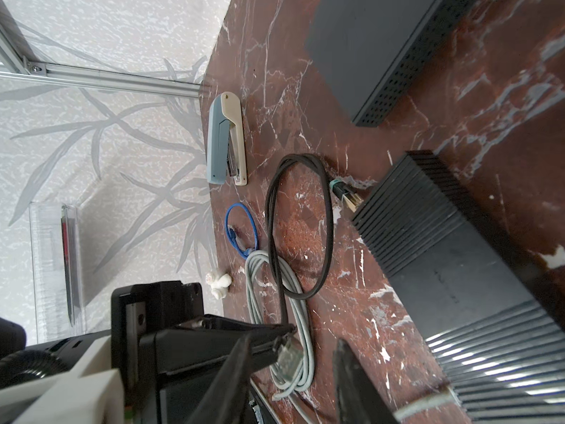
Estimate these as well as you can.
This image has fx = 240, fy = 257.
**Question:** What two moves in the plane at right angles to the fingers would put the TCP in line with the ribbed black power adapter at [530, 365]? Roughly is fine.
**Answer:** 11 cm to the right, 2 cm down

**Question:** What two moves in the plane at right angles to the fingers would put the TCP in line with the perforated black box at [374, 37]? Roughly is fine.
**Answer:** 6 cm to the right, 11 cm up

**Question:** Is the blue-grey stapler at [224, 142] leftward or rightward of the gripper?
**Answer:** left

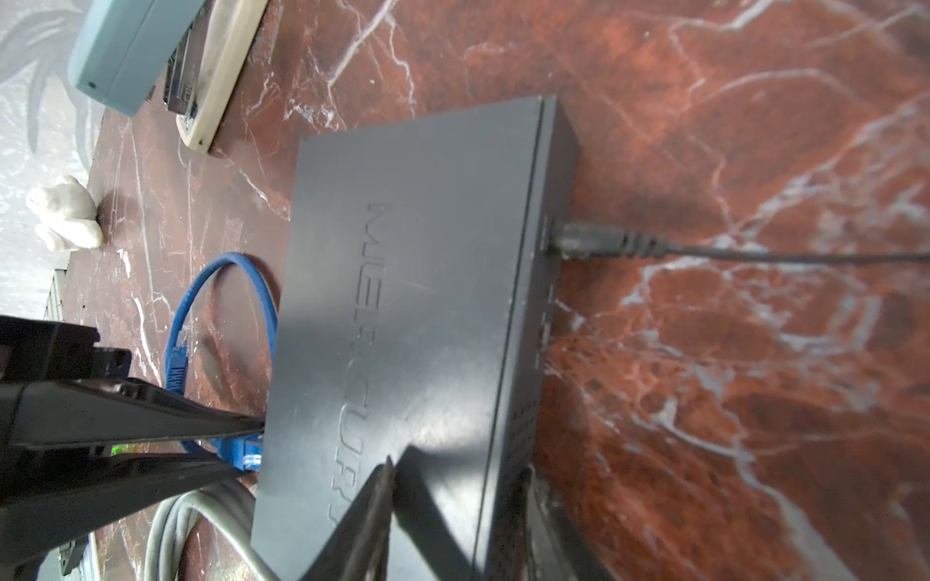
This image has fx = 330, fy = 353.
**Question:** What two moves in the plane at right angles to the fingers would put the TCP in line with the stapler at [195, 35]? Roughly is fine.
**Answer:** 15 cm to the left, 13 cm up

